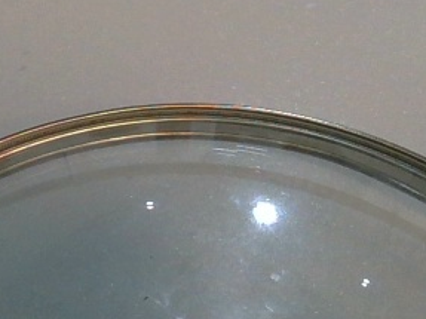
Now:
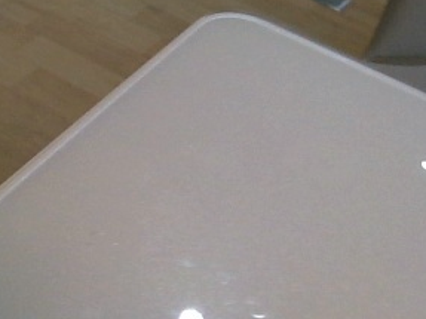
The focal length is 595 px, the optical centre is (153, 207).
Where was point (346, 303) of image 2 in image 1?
out of view
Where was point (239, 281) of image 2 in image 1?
out of view
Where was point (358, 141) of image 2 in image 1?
out of view
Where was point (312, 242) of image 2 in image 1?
out of view
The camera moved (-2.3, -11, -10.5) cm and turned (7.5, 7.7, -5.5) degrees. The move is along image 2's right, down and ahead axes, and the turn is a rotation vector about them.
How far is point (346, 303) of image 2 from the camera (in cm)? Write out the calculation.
Same point in image 1: out of view, so can't triangulate
Depth ~ 36.0 cm
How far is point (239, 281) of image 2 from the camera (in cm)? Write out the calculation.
Same point in image 1: out of view, so can't triangulate
Depth ~ 36.1 cm
